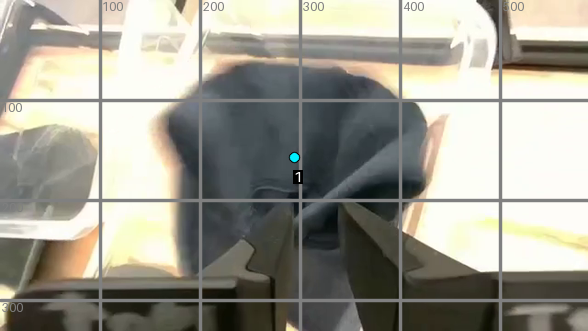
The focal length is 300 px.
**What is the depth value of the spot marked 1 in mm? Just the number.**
231

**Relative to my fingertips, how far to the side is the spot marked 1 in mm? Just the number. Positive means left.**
9

